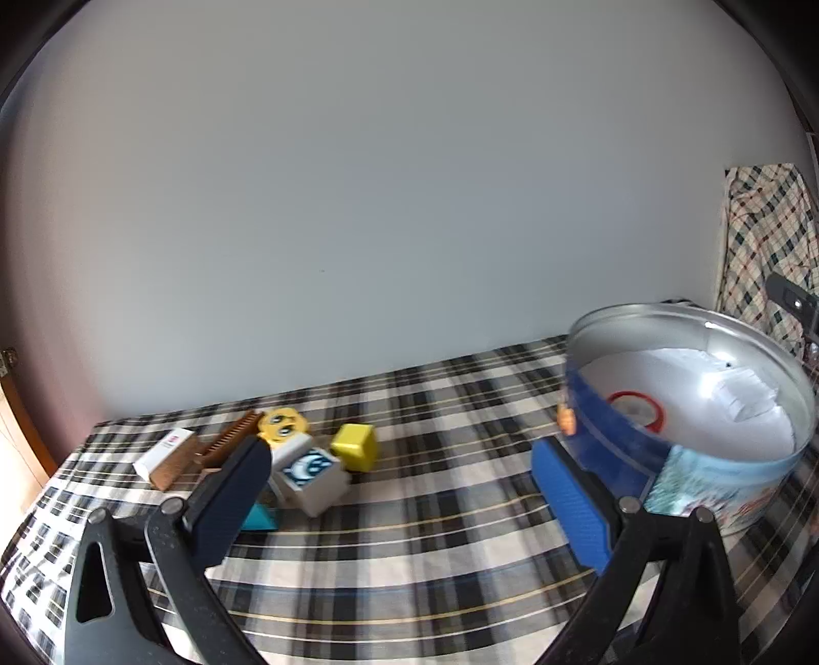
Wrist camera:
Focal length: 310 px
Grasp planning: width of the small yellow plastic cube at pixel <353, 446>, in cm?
4.0 centimeters
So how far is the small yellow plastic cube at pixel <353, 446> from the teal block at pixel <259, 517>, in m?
0.089 meters
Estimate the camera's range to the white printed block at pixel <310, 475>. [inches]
7.7 inches
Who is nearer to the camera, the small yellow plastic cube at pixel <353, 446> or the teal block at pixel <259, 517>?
the teal block
